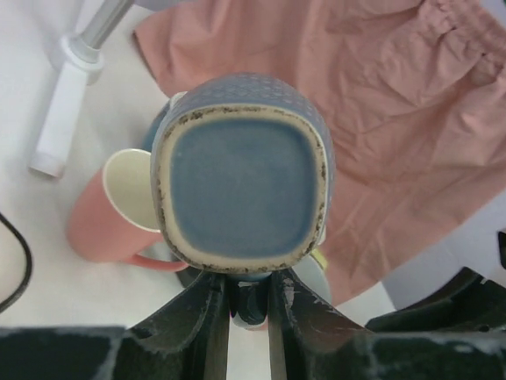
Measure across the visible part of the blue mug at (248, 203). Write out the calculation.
True size ≈ 5.2 cm
Edges: (223, 76), (262, 272)
Apparent size = √((262 − 223)² + (272 − 76)²) = 200 px
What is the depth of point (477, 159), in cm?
48.2
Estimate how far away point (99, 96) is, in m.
0.472
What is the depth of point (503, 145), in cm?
46.5
